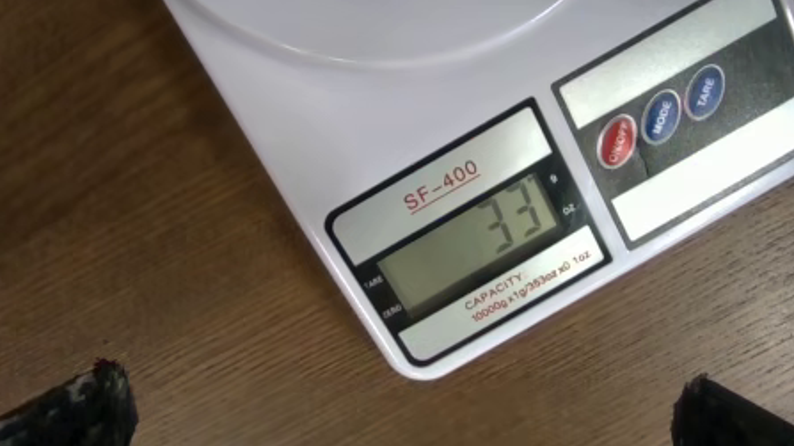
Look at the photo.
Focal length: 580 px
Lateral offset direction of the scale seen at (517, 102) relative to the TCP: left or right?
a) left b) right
b) right
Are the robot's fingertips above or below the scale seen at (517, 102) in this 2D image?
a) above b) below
b) below
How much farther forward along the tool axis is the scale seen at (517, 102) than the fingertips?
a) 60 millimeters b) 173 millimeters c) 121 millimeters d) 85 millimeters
d) 85 millimeters
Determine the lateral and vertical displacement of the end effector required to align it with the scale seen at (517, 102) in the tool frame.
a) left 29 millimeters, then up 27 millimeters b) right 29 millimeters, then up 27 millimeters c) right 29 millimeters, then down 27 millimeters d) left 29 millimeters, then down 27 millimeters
b) right 29 millimeters, then up 27 millimeters
